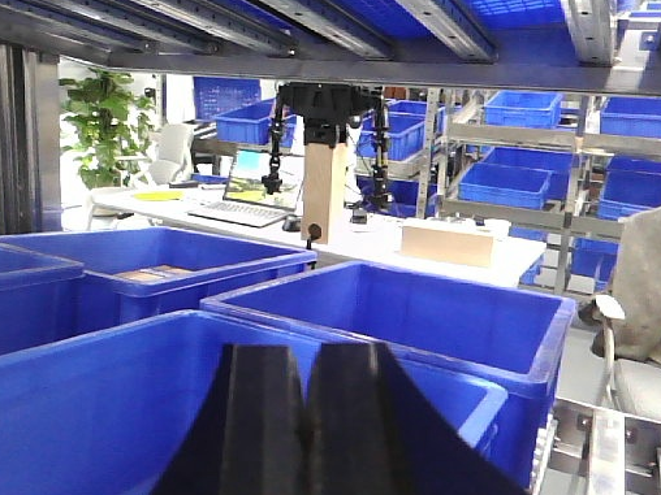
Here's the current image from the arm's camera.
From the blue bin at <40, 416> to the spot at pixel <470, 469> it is 50cm.
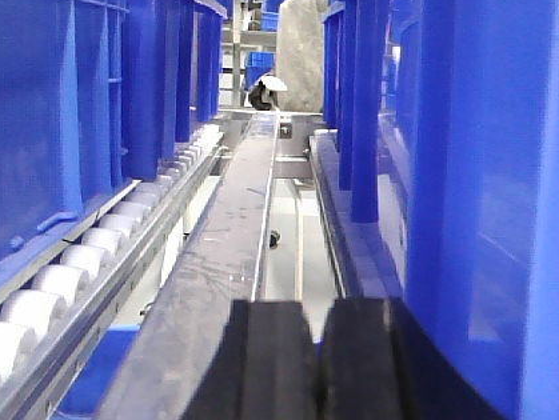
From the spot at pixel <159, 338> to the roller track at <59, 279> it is 11cm.
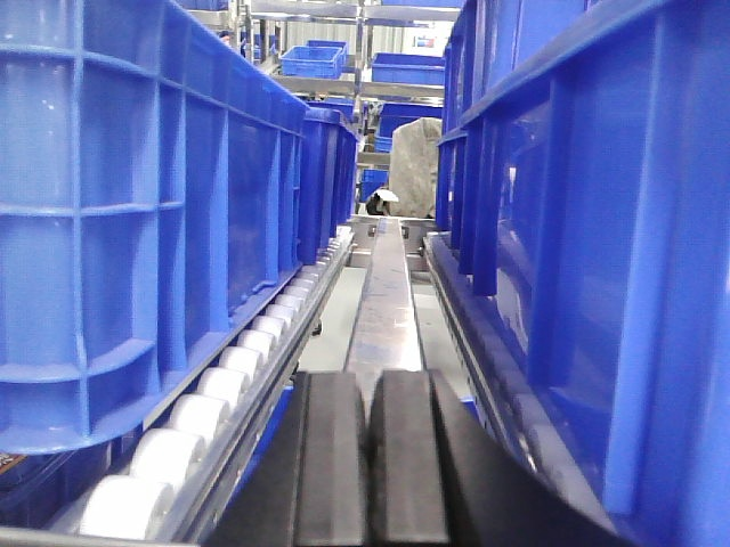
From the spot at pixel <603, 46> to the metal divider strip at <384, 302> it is 23cm.
